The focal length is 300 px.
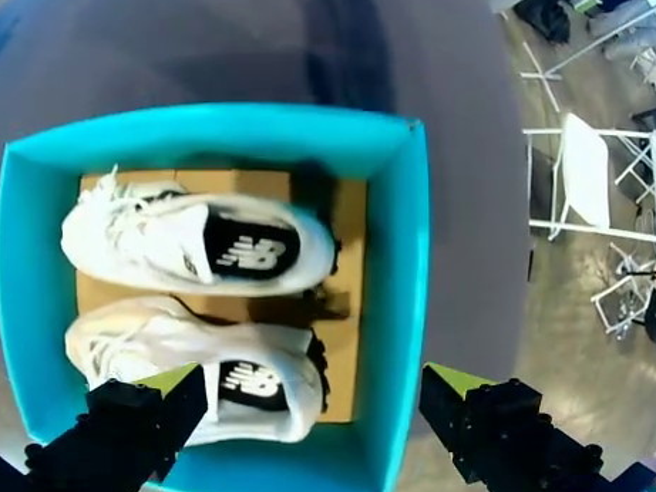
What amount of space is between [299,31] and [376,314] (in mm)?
352

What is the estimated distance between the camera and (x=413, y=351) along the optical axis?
7.24 inches

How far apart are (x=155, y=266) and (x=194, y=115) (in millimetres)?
118

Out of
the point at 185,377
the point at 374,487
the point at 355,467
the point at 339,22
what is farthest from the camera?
the point at 339,22

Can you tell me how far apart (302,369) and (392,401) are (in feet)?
0.25

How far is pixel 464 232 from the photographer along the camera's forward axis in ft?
1.11

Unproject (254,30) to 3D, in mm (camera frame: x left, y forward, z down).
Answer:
(92, 310, -282)

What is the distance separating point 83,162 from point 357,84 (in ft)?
1.07

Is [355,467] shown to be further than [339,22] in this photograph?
No

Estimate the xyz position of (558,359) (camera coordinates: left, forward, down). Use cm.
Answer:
(-133.2, 125.8, 63.0)

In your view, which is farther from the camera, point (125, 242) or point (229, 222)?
point (229, 222)

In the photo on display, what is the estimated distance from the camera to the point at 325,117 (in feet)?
0.59

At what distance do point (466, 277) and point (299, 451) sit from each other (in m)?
0.27

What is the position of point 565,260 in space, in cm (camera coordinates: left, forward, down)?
(-128.6, 125.1, 6.9)

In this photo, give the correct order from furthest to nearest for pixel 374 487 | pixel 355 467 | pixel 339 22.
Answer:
pixel 339 22, pixel 355 467, pixel 374 487

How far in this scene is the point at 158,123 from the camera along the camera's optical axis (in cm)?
17.4

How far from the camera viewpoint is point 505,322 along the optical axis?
0.35 m

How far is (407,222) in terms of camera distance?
20.4 cm

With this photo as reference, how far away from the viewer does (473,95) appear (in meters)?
0.34

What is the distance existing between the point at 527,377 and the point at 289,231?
5.308 ft

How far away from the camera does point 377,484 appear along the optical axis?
19.7 centimetres

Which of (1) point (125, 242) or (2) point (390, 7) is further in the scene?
(2) point (390, 7)

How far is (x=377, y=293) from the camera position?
26.8 centimetres
